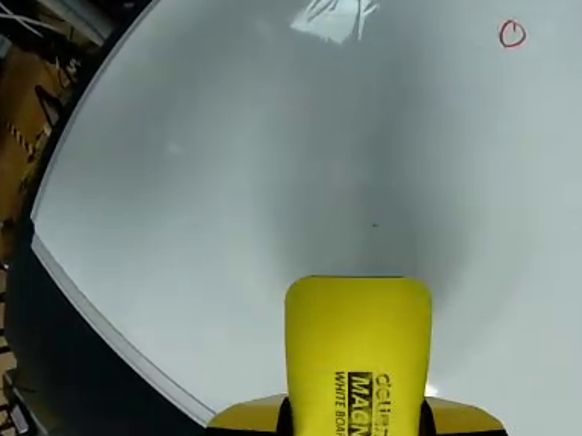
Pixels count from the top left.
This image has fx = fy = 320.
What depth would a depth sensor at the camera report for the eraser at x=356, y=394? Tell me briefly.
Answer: The camera is 8.2 cm from the eraser at x=356, y=394.
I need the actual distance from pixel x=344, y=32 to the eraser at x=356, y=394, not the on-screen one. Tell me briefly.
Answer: About 21.7 cm.
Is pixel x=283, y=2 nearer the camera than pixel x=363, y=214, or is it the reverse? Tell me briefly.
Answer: Pretty sure it's pixel x=363, y=214.
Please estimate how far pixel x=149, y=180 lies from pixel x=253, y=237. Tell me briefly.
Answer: My estimate is 9.5 cm.
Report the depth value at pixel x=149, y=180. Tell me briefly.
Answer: Around 21.9 cm.
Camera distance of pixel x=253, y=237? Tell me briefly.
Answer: About 19.2 cm from the camera.
